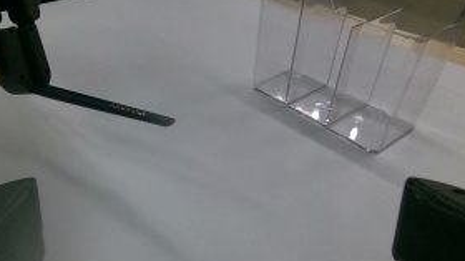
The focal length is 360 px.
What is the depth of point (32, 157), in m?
0.264
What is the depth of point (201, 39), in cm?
42.5
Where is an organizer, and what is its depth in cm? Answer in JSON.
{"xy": [361, 24], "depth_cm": 21.9}
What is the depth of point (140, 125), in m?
0.291
